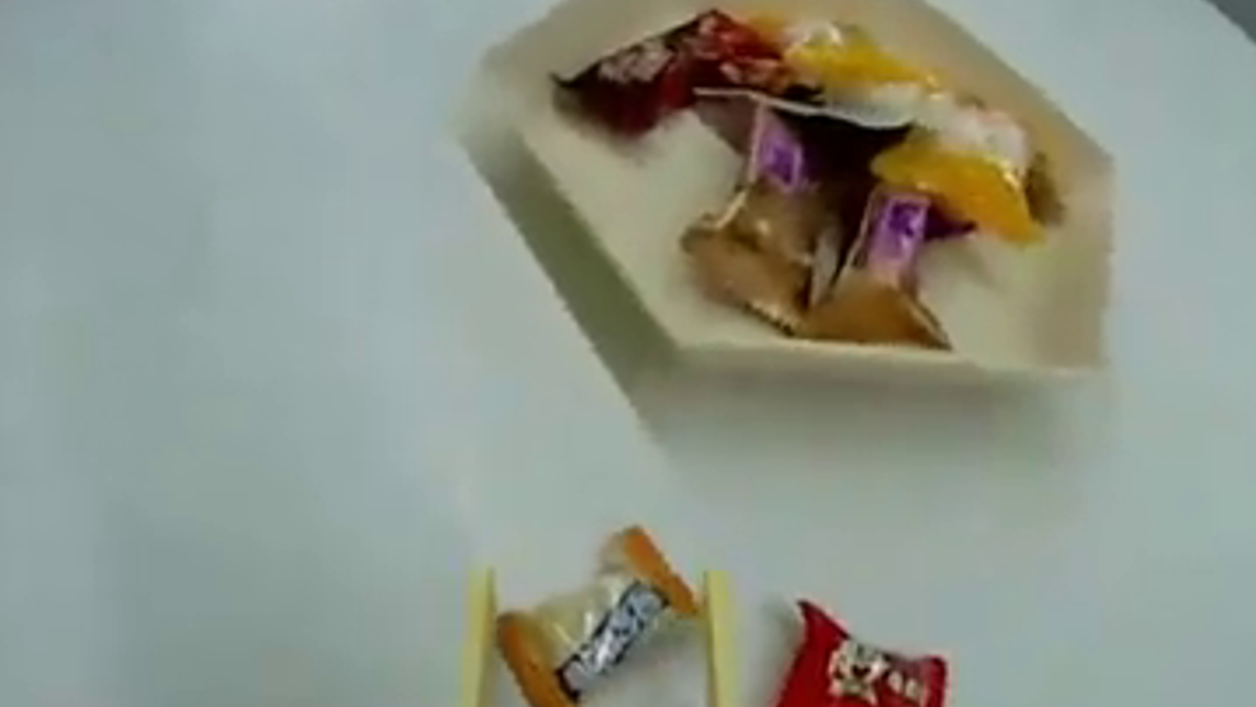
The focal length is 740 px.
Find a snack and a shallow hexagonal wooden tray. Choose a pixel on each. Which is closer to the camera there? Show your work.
Snack: at (575, 638), depth ≈ 14.4 cm
Shallow hexagonal wooden tray: at (624, 197), depth ≈ 21.3 cm
Compare the depths: 14.4 < 21.3
Closer: snack
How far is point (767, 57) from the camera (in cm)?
23.8
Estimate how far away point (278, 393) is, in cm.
17.6
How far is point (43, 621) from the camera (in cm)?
13.7
